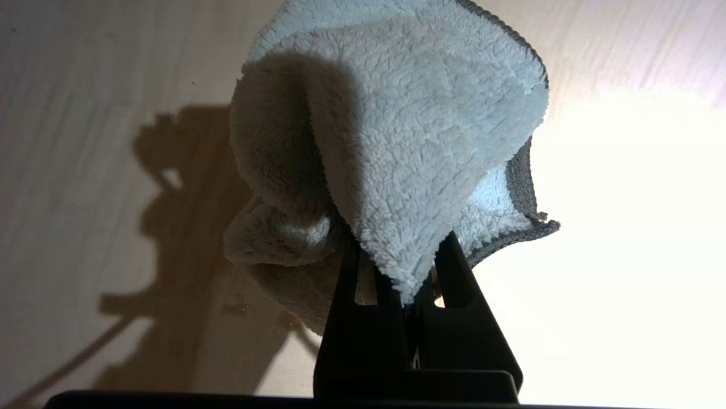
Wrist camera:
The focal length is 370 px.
Could you work out the distance between the spot at pixel (205, 122) and the spot at pixel (158, 99)? Give it in centimeters.
=> 2.9 centimetres
Could you work out the distance between the spot at pixel (663, 224) and the spot at pixel (634, 53)? Give it in centimeters.
=> 12.5 centimetres
Could you work out the distance between the spot at pixel (550, 45) and the spot at pixel (109, 32)? Give it in centimeters.
=> 27.2 centimetres
depth of the spot at pixel (158, 99)
Give it in centimeters.
=> 21.4 centimetres
Who is nearer to the camera, the spot at pixel (205, 122) or the spot at pixel (634, 53)?
=> The spot at pixel (205, 122)
